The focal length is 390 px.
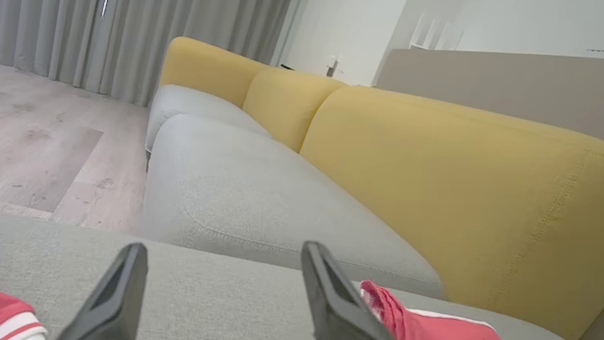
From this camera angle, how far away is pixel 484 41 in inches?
73.78

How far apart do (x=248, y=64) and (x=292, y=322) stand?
2.633 m

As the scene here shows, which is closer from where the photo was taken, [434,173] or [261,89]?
[434,173]

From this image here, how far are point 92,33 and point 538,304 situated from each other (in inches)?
136.69

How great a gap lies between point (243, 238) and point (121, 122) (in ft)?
7.367

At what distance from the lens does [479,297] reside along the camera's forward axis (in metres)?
0.803

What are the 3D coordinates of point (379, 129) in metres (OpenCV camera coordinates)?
(0.228, -0.119, 1.289)

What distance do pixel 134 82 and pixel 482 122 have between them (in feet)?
9.996

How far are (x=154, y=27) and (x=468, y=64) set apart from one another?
104.69 inches

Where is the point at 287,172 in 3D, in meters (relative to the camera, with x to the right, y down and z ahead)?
(-0.041, 0.007, 1.053)

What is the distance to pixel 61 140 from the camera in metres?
1.710

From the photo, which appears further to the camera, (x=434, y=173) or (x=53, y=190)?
(x=53, y=190)

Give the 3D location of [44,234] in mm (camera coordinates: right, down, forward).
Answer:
(-236, 57, 319)

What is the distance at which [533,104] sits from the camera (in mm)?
1247

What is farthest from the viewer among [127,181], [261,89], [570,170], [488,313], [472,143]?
[261,89]

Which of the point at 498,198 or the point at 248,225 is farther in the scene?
the point at 498,198

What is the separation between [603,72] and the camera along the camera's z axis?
3.618 ft

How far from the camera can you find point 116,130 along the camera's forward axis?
89.01 inches

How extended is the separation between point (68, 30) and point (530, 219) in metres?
3.466

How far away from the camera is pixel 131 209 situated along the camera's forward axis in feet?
4.222

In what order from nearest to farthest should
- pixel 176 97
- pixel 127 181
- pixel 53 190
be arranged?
pixel 53 190
pixel 127 181
pixel 176 97

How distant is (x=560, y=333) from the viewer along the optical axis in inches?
33.87

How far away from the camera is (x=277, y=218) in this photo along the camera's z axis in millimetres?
697
